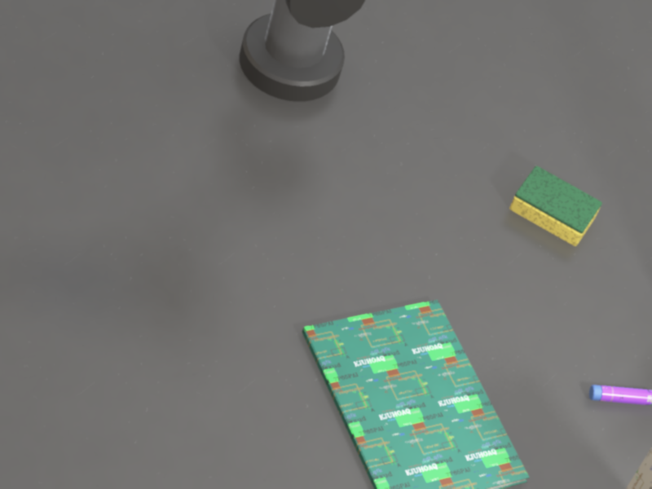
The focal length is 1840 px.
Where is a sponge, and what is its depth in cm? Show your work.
Position in the image: (555, 205)
Endpoints: (521, 186), (589, 224)
Size in pixels = √((589 - 521)² + (224 - 186)²) = 78 px
Real size ≈ 9.3 cm
Depth = focal length × real size / size in pixels = 1840 × 9.3 / 78 = 219.4 cm
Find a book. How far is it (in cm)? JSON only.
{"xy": [413, 401], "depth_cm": 197.5}
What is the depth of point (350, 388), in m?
1.969
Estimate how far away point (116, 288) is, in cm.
200.2
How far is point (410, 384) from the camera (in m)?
1.989
